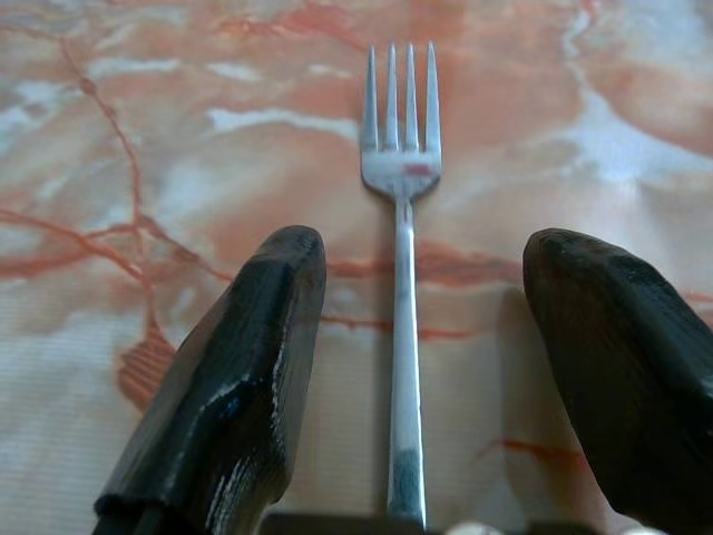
[request] Which sits in front relative to the camera, the surface at column 537, row 501 or the surface at column 487, row 299?
[reply] The surface at column 537, row 501.
[request] I'd like the distance from the camera to the surface at column 169, row 187.
[reply] Roughly 13.6 centimeters.
[request] Report the depth value at the surface at column 423, row 252.
[reply] Roughly 11.6 centimeters.
[request] Would the surface at column 564, row 285 be more than 4 centimeters from the camera in this shot? Reply YES or NO.
[reply] YES.
[request] Which one is closer up, the surface at column 461, row 89 or the surface at column 477, row 492?
[reply] The surface at column 477, row 492.
